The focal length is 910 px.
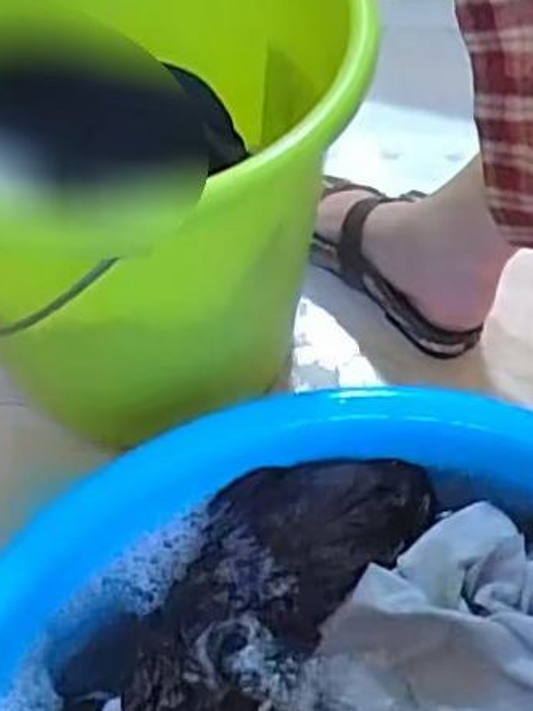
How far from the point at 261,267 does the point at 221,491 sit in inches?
5.25

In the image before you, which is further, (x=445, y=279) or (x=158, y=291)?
(x=445, y=279)

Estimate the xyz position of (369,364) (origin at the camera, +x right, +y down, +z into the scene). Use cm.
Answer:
(8.5, 0.7, 75.4)

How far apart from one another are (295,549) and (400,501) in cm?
6.5

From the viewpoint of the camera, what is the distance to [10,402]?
70.9 centimetres

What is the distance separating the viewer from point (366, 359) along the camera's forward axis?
0.756 m

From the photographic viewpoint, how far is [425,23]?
1022 millimetres

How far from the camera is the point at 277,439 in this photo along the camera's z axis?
0.525m

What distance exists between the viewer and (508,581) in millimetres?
463

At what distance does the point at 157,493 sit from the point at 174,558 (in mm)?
38

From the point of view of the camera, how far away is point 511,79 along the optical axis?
21.46 inches

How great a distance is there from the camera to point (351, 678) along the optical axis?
482mm

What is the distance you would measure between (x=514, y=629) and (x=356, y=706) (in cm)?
9.1

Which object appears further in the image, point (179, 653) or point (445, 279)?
point (445, 279)

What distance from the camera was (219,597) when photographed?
1.652ft

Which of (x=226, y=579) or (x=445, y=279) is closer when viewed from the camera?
(x=226, y=579)

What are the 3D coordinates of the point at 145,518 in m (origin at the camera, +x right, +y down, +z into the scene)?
(-0.069, 0.093, 0.518)

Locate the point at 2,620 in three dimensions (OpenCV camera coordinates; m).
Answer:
(-0.141, 0.142, 0.486)

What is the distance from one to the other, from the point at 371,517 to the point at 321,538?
0.030 m

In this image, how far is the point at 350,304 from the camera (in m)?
0.763

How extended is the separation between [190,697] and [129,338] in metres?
0.207
